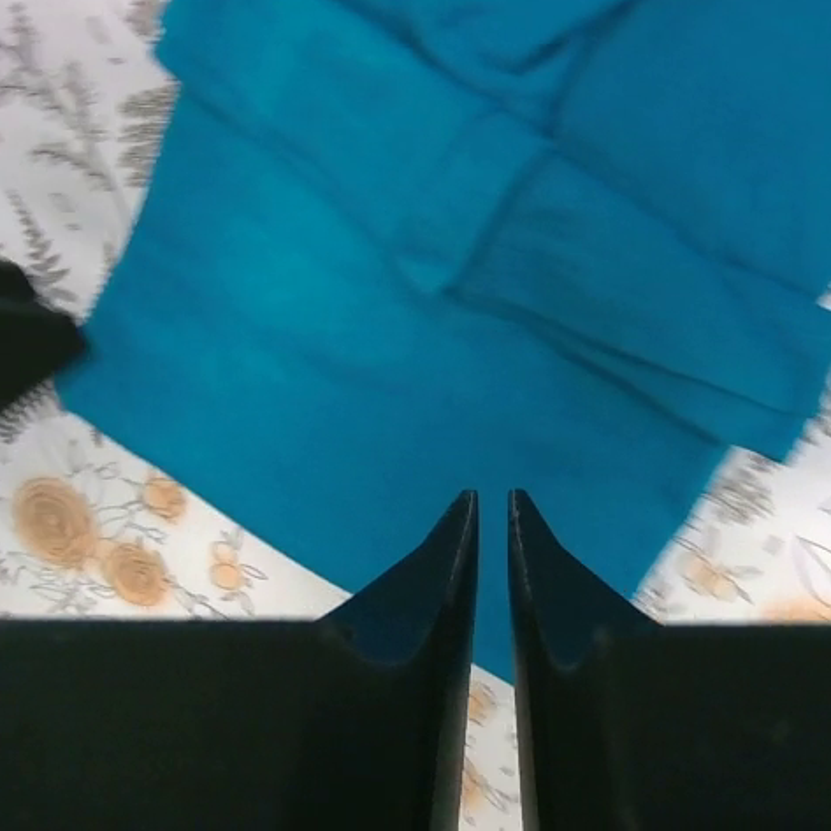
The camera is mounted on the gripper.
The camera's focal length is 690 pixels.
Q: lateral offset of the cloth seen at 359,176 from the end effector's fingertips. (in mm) 37 mm left
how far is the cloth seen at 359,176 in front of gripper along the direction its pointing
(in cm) 9.2 cm
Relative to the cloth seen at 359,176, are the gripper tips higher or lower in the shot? lower
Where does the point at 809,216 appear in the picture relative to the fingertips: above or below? above
